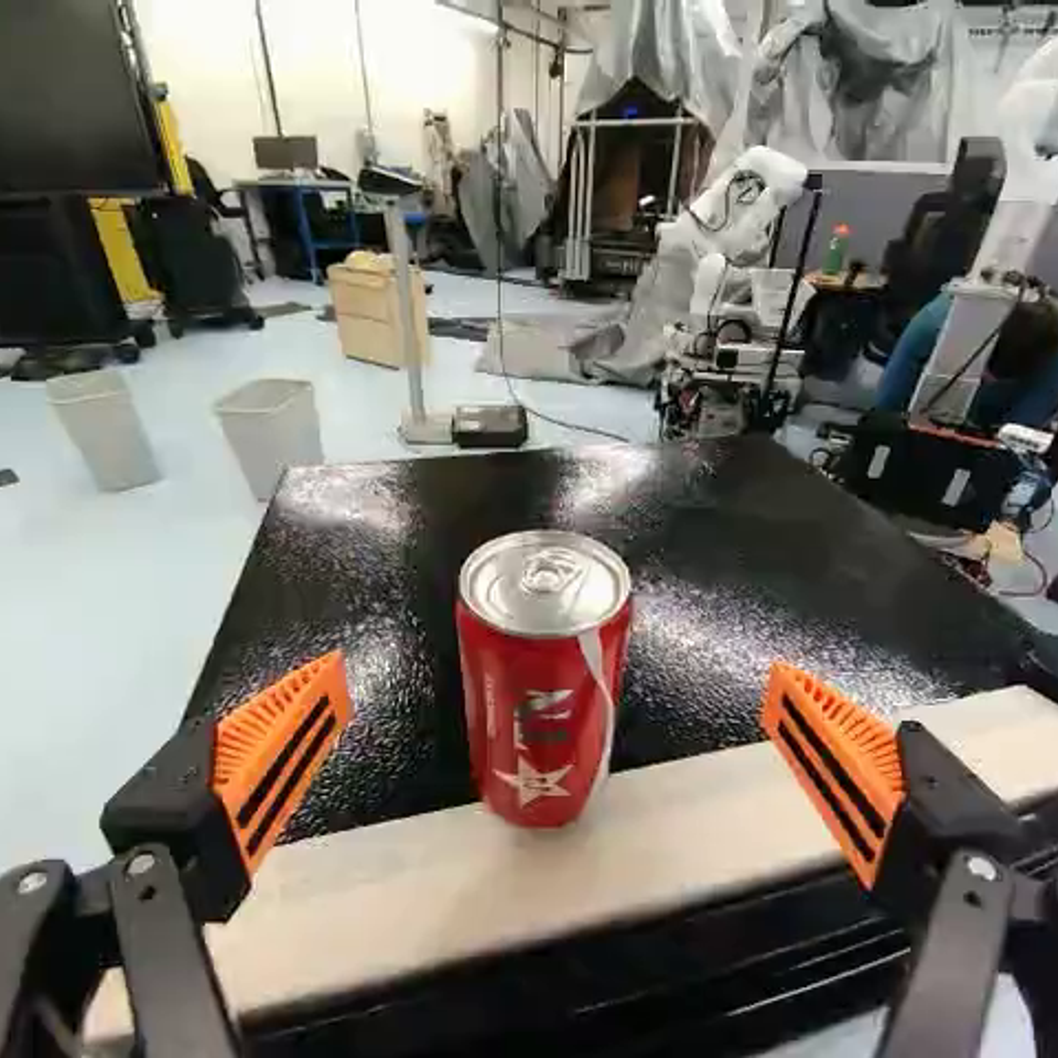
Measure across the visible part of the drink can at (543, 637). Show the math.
Actual size: about 11.6 cm
Opposite edges: (543, 532), (543, 827)
Size in the image = 827 - 532 = 295 px
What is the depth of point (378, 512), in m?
0.414
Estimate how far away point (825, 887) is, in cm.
19.8
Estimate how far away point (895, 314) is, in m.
2.271
